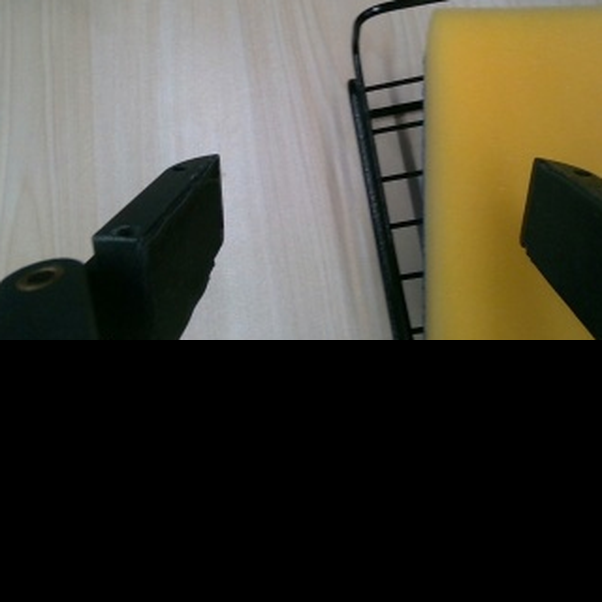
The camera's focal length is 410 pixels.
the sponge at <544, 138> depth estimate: 114 mm
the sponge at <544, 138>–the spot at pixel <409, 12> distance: 107 mm
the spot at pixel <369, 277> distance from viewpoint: 176 mm
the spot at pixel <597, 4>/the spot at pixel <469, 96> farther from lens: the spot at pixel <597, 4>
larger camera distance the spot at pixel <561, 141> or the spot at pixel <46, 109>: the spot at pixel <46, 109>
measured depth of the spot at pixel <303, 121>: 194 mm
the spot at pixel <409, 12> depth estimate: 193 mm
